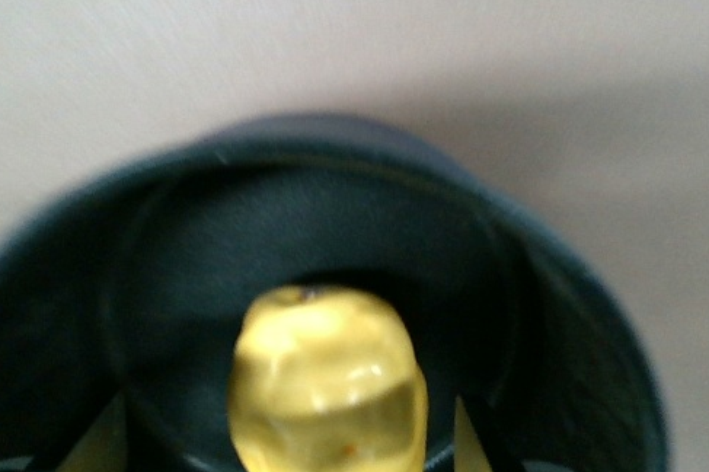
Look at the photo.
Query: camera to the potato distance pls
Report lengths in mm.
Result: 157 millimetres.
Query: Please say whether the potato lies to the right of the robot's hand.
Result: Yes.
